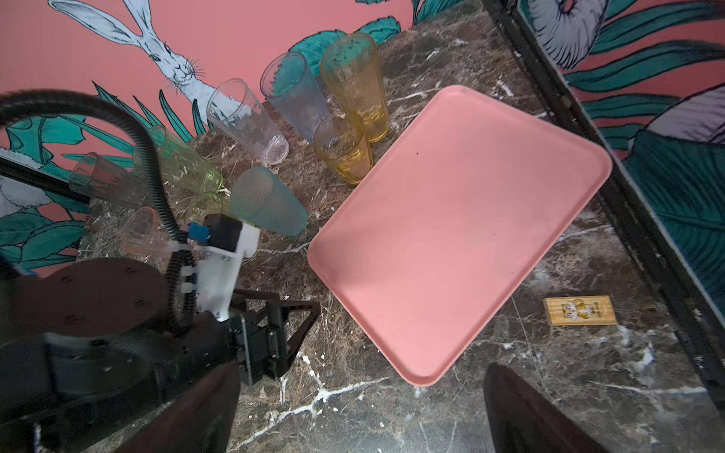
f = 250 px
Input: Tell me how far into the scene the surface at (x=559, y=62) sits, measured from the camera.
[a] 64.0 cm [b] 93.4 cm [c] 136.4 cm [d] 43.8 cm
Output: d
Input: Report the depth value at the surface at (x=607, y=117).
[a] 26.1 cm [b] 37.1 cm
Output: b
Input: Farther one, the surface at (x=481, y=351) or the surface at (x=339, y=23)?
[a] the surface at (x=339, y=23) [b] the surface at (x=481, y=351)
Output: a
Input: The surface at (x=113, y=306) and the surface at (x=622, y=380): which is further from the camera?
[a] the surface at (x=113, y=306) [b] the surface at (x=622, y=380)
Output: b
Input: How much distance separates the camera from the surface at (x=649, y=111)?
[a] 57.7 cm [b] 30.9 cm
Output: b
